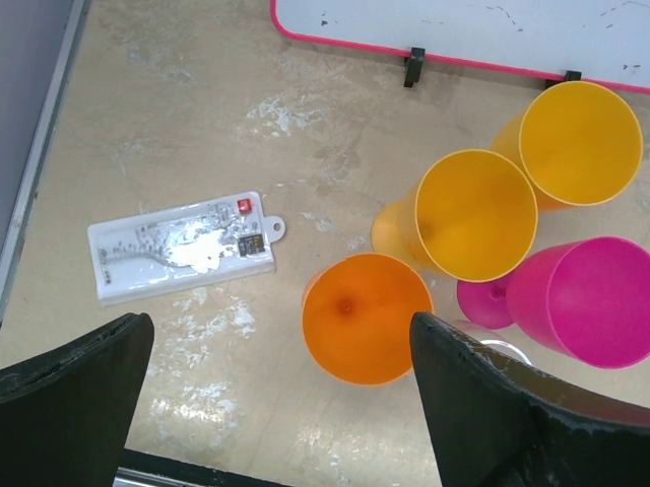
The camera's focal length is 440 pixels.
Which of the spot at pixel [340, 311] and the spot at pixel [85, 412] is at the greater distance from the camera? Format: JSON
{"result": "spot at pixel [340, 311]"}
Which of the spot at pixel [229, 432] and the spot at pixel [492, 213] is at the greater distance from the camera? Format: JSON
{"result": "spot at pixel [229, 432]"}
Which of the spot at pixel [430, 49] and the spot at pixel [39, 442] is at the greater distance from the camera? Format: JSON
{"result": "spot at pixel [430, 49]"}
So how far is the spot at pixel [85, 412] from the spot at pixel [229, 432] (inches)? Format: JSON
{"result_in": 13.9}
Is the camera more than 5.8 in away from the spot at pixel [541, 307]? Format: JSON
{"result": true}
